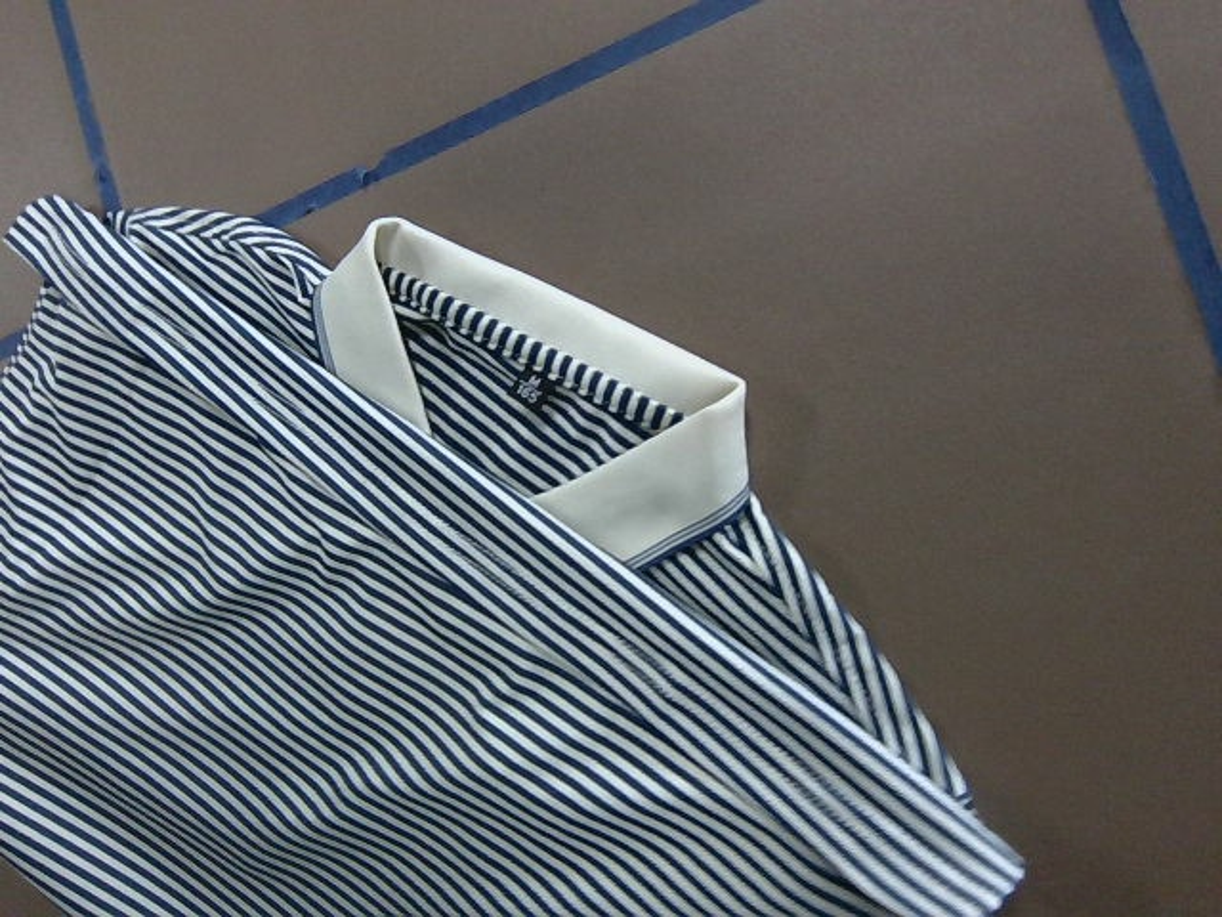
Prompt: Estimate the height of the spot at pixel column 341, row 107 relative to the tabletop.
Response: 0.0cm

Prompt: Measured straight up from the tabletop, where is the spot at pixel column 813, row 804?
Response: 3.3cm

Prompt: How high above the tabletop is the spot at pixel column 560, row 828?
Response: 2.6cm

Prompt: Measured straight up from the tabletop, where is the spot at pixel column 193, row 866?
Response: 1.5cm

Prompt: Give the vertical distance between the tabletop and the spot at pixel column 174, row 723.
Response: 2.4cm

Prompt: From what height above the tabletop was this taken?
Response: 31.0cm

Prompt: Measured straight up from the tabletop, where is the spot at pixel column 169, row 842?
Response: 1.7cm

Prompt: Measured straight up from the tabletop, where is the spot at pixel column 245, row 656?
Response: 2.5cm

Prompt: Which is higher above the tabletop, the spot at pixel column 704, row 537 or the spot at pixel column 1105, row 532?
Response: the spot at pixel column 704, row 537

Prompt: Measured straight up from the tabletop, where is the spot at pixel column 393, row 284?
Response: 2.8cm

